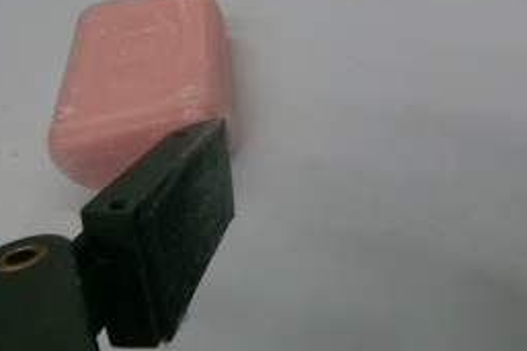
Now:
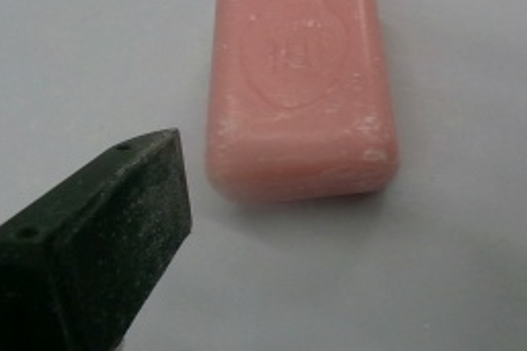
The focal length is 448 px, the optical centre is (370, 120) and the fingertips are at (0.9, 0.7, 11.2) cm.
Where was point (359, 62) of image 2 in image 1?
[187, 50]
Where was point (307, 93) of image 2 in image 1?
[139, 78]
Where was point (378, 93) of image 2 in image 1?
[201, 69]
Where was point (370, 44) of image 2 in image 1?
[199, 37]
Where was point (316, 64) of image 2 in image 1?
[150, 56]
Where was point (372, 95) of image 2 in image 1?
[195, 71]
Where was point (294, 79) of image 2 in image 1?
[130, 69]
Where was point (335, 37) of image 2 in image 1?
[169, 36]
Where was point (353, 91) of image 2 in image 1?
[179, 70]
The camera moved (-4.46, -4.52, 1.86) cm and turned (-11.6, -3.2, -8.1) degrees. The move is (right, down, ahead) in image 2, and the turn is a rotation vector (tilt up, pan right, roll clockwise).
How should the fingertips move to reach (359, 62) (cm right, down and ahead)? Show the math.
Same point in image 1: (187, 50)
Lens distortion: small
Without the rotation = (187, 50) rotated by (11.6, 3.2, 8.1) degrees = (224, -70)
Disparity in x = 224 − 359 = -135 px
Pixels from centre = 224 − 370 = -146 px
Depth = (focal length × move right − pixels from centre × move ahead) / disparity = (448 × (-4.46) − (-146) × 1.86) / (-135) = (-1998.08 − (-271.56)) / (-135) = -1726.52 / (-135) = 12.8 cm
Right of the camera = (x − centre x) × depth / focal length = (359 − 370) × 12.8 / 448 = -0.3 cm
Down from the camera = (y − centre y) × depth / focal length = (62 − 120) × 12.8 / 448 = -1.7 cm
From the fingertips = (right, down, depth) − fingertips = (-0.3, -1.7, 12.8) − (0.9, 0.7, 11.2) = (-1.2, -2.4, 1.6) cm
Is that point where the fingertips would close? no
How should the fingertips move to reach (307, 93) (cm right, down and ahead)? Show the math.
Same point in image 1: (139, 78)
Lens distortion: small
Without the rotation = (139, 78) rotated by (11.6, 3.2, 8.1) degrees = (175, -46)
Disparity in y = -46 − 93 = -139 px
Pixels from centre = -46 − 120 = -166 px
Depth = (focal length × move down − pixels from centre × move ahead) / disparity = (448 × (-4.52) − (-166) × 1.86) / (-139) = (-2024.96 − (-308.76)) / (-139) = -1716.2 / (-139) = 12.3 cm
Right of the camera = (x − centre x) × depth / focal length = (307 − 370) × 12.3 / 448 = -1.7 cm
Down from the camera = (y − centre y) × depth / focal length = (93 − 120) × 12.3 / 448 = -0.7 cm
From the fingertips = (right, down, depth) − fingertips = (-1.7, -0.7, 12.3) − (0.9, 0.7, 11.2) = (-2.6, -1.4, 1.1) cm
Is that point where the fingertips would close? maybe
